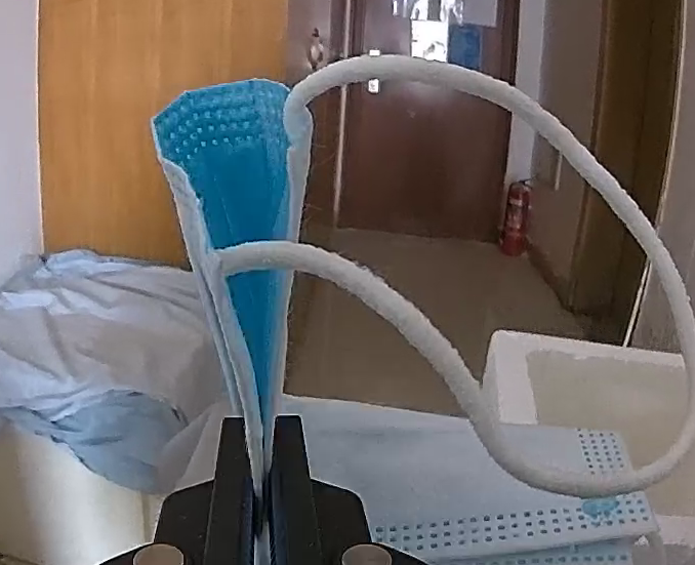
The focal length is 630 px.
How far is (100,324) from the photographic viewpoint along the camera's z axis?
1180mm

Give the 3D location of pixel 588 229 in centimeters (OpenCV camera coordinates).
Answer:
(113.4, -24.1, 280.1)

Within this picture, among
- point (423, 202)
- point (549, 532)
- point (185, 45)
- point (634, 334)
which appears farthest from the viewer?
point (423, 202)

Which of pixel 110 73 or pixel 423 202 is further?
pixel 423 202

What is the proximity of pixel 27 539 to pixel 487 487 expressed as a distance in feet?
4.275

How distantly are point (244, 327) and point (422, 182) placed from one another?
3838 millimetres

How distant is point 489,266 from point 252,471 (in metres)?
3.520

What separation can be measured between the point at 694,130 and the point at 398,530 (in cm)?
209.3

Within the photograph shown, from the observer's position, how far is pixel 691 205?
1821 millimetres

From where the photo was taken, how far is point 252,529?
0.092 meters

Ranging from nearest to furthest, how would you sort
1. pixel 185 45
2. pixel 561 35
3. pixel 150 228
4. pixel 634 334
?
pixel 185 45 → pixel 150 228 → pixel 634 334 → pixel 561 35

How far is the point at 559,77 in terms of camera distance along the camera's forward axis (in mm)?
3250

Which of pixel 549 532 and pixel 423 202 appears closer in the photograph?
pixel 549 532

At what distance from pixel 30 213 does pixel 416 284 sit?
2.102 meters

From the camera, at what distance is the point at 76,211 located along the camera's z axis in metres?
1.408

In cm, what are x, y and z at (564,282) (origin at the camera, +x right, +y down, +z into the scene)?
(108.5, 0.3, 302.7)

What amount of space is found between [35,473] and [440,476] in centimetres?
113.5

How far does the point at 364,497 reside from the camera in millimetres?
135

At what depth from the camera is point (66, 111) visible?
132.4 cm

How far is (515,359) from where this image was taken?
325mm

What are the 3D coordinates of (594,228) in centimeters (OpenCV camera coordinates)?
(115.7, -24.5, 279.1)

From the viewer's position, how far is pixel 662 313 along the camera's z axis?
1.994 metres

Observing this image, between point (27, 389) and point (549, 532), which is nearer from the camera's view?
point (549, 532)
